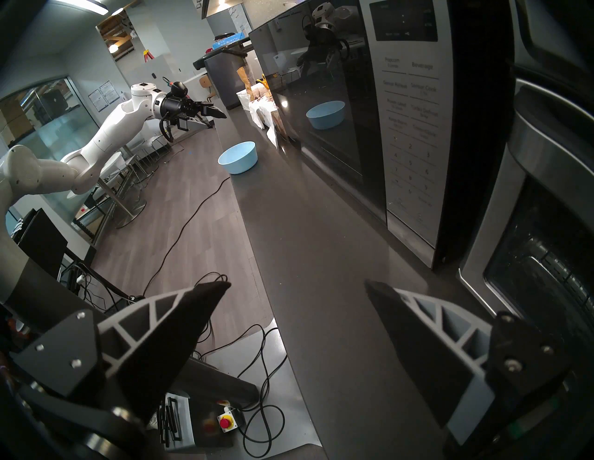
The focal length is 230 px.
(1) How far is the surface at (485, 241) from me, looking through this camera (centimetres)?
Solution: around 16.1 cm
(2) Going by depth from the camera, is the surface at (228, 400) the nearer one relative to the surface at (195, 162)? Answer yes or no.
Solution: yes
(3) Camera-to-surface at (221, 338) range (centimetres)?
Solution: around 123.2 cm
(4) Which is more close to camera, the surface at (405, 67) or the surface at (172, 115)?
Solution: the surface at (405, 67)
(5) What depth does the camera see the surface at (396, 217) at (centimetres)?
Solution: around 28.2 cm
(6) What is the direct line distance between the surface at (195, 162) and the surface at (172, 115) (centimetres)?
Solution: around 312.8 cm
